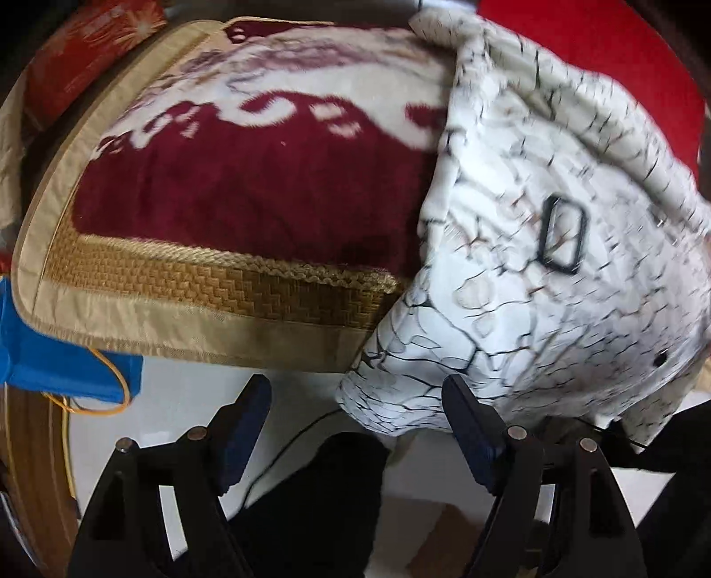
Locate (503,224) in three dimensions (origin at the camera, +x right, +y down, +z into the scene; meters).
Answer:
(0.071, -0.039, 0.111)

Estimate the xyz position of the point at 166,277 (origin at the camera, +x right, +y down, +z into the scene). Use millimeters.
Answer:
(-127, -19, 151)

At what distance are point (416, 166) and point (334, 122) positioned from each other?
5.7 cm

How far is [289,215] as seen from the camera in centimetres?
13.0

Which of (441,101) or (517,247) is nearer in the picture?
(517,247)

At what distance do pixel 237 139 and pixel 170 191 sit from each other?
0.053 meters

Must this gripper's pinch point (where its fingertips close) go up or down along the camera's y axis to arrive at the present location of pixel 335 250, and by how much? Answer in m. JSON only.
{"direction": "up", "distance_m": 0.063}

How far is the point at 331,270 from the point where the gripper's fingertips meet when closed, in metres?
0.055

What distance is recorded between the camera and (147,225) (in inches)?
5.28

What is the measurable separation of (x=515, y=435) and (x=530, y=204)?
0.355 feet

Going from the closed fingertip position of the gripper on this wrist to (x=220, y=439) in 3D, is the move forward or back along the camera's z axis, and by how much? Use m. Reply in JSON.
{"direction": "back", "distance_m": 0.064}

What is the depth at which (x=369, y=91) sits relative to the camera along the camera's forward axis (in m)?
0.144

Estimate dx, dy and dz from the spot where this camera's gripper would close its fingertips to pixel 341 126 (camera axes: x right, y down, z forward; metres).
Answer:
(-0.007, -0.138, 0.002)

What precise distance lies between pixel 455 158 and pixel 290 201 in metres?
0.084

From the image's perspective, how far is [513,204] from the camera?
4.33 inches

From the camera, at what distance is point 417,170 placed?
0.127 metres

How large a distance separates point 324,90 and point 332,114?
3.5cm

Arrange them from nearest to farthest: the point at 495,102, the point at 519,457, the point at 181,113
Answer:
the point at 519,457, the point at 495,102, the point at 181,113

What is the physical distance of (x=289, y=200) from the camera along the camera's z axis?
0.129 meters

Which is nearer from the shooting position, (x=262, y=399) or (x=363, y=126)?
(x=262, y=399)

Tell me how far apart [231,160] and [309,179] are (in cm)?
5.2

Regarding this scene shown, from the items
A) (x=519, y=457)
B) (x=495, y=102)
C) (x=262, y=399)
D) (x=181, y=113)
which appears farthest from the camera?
(x=181, y=113)

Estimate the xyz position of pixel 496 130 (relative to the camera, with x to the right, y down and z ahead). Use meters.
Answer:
(0.078, -0.097, 0.112)

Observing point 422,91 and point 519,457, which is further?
point 422,91

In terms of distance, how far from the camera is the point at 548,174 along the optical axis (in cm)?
10.9

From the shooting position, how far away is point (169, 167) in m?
0.130

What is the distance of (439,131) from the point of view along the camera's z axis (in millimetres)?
133
